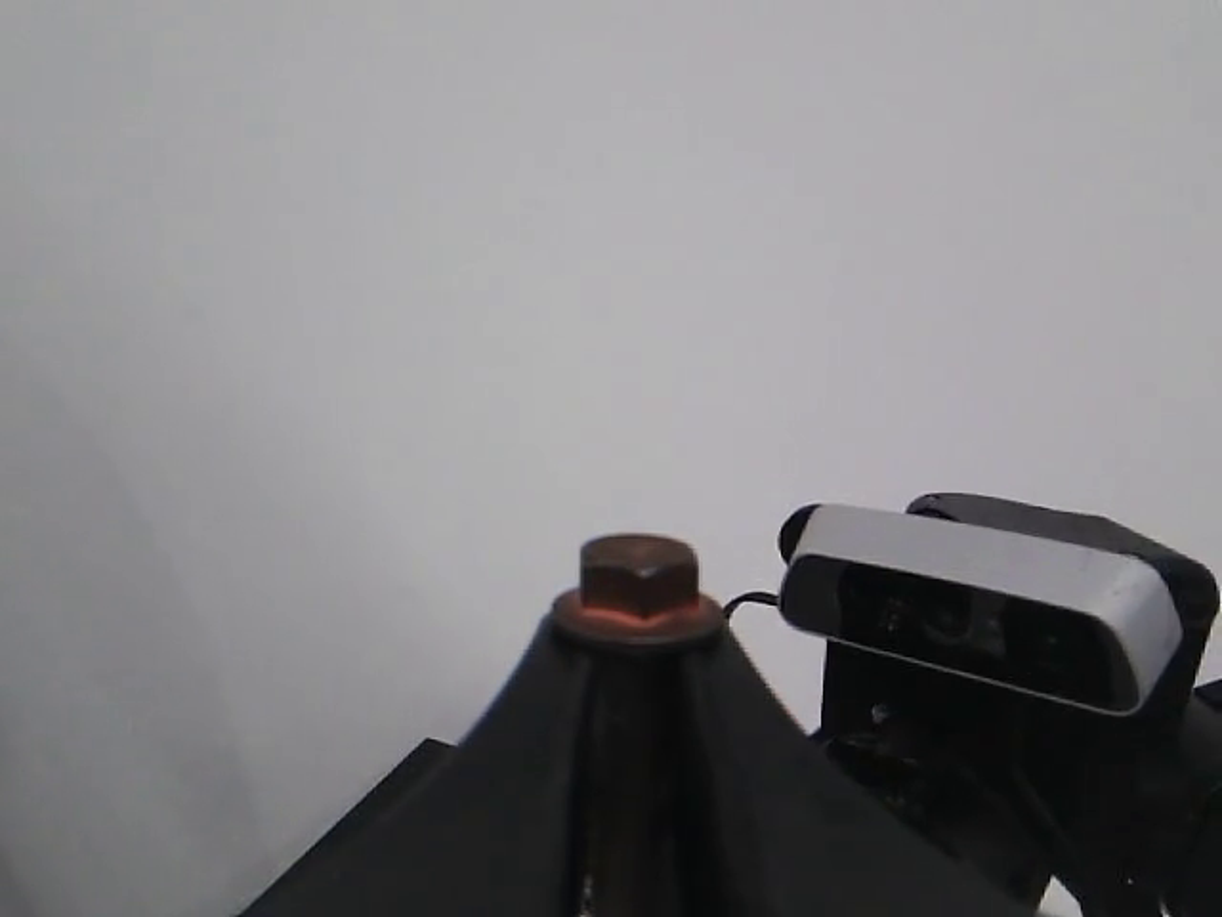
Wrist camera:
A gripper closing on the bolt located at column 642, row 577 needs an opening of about 1.3 centimetres.
